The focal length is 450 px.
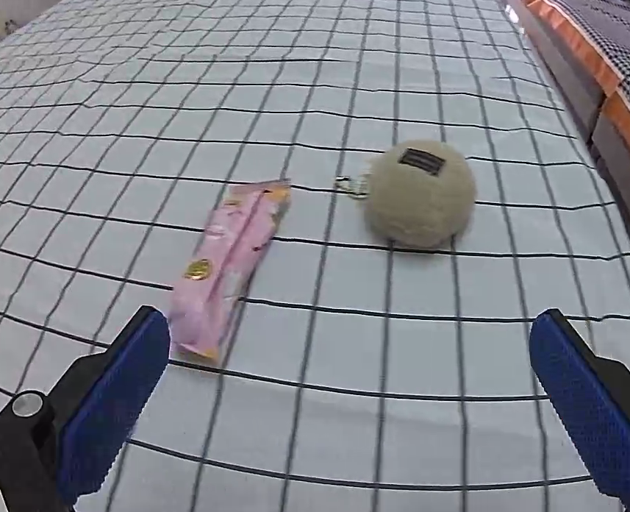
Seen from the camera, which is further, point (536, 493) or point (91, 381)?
point (536, 493)

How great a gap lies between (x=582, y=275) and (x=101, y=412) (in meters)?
0.263

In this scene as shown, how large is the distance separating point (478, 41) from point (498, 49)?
0.093 ft

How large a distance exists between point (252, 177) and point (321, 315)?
0.124m

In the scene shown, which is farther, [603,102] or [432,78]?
[603,102]

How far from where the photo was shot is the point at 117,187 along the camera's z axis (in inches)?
12.34

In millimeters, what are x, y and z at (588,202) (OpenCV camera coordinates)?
(196, -33, 280)

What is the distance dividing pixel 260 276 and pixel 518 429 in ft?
0.529

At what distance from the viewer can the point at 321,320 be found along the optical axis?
23.8 cm

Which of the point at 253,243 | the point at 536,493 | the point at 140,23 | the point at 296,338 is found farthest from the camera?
the point at 140,23

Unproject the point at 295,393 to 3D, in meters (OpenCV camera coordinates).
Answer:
(-0.010, 0.067, 0.211)

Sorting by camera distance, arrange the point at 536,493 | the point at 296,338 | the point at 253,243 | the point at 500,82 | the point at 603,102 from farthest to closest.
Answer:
the point at 603,102, the point at 500,82, the point at 253,243, the point at 296,338, the point at 536,493

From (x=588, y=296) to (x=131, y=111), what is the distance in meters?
0.398

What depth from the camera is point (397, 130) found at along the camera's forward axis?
0.347 m

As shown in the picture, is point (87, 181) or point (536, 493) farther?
point (87, 181)

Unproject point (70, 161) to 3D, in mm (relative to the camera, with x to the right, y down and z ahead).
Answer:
(-208, -72, 335)

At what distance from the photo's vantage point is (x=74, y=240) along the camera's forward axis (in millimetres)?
278

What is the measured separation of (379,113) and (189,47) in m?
0.261

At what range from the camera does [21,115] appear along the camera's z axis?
0.394m

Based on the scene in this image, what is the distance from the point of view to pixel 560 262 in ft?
0.825

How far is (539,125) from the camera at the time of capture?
0.346 m

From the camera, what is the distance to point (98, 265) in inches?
10.42

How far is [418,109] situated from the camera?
1.199 ft
